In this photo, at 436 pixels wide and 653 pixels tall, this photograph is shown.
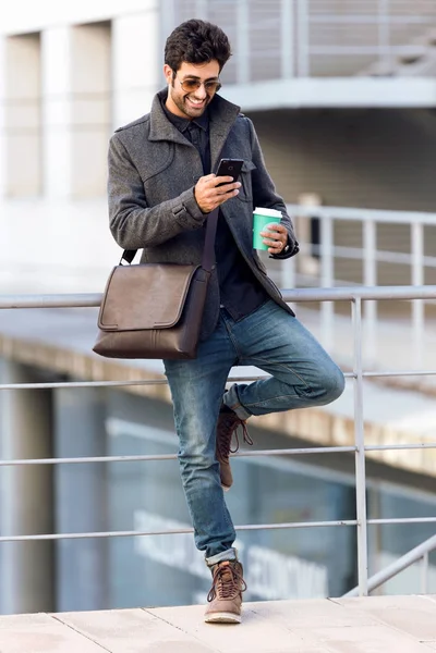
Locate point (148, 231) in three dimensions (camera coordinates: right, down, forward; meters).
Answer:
(-0.18, -0.25, 7.82)

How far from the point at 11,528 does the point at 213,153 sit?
21367mm

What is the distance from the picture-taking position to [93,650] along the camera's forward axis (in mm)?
7793

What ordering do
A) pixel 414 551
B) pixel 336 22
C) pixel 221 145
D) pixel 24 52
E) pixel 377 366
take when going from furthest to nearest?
pixel 24 52
pixel 336 22
pixel 377 366
pixel 414 551
pixel 221 145

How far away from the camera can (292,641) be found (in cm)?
793

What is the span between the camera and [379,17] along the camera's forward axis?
27234 millimetres

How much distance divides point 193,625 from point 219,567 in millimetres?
178

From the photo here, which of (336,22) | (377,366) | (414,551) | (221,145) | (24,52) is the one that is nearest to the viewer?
(221,145)

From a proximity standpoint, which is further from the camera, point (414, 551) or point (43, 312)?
point (43, 312)

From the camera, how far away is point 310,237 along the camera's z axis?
29656mm

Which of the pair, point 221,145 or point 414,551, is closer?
point 221,145

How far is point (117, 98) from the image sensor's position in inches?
1196

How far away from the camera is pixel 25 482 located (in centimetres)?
2955

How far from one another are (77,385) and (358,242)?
20.8 metres

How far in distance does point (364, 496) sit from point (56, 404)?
2119 centimetres

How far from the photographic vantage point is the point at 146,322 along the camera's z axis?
798 cm

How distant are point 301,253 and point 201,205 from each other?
826 inches

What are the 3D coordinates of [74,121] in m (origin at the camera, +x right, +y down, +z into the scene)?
(-1.52, -2.18, 31.33)

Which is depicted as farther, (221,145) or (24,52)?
(24,52)

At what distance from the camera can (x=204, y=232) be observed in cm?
811

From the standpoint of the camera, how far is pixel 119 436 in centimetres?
2867

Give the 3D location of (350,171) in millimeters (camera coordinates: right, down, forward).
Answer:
(1349, -1582, 30047)

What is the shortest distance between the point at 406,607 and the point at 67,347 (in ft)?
54.0
